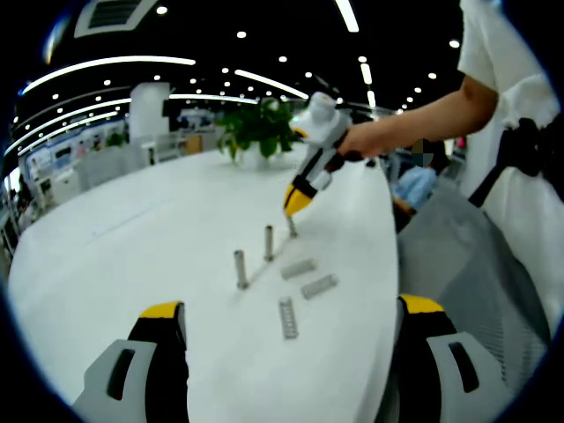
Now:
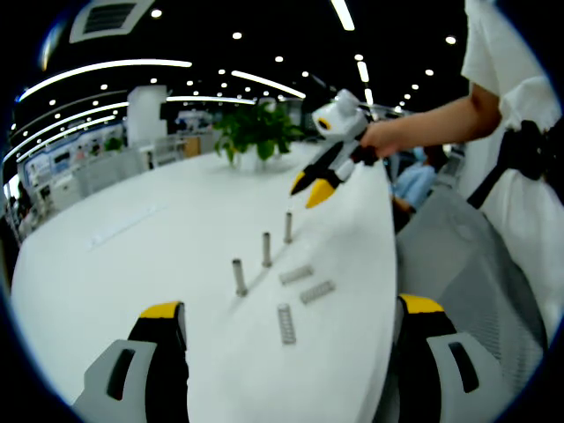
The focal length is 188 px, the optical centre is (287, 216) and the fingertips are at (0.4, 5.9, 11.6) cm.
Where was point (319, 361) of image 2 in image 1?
[321, 357]
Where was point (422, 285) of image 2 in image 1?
[423, 284]
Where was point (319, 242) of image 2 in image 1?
[322, 237]
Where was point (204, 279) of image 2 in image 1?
[205, 272]
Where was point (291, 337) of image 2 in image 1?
[293, 332]
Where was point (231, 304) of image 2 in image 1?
[232, 297]
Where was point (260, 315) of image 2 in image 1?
[261, 308]
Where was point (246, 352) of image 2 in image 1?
[247, 347]
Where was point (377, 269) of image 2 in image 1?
[379, 265]
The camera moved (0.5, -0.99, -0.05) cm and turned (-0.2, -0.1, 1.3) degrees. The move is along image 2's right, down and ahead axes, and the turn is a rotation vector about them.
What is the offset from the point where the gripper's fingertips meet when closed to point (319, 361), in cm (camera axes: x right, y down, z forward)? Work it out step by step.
Match in image 1: (321, 357)
Lens distortion: too large to triangulate
Estimated depth ≈ 15.1 cm
Right of the camera ≈ 3.3 cm
Down from the camera ≈ 15.3 cm
From the fingertips = (right, down, depth) - fingertips = (3.3, 15.3, 15.1) - (0.4, 5.9, 11.6) = (2.9, 9.4, 3.5) cm
If I closed now, would that point be between the fingertips? no
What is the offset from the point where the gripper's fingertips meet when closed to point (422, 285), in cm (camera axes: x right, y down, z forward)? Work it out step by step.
Match in image 1: (423, 284)
Lens distortion: too large to triangulate
Estimated depth ≈ 23.1 cm
Right of the camera ≈ 21.9 cm
Down from the camera ≈ 11.2 cm
From the fingertips = (right, down, depth) - fingertips = (21.9, 11.2, 23.1) - (0.4, 5.9, 11.6) = (21.5, 5.3, 11.5) cm
If I closed now, would that point be between the fingertips? no
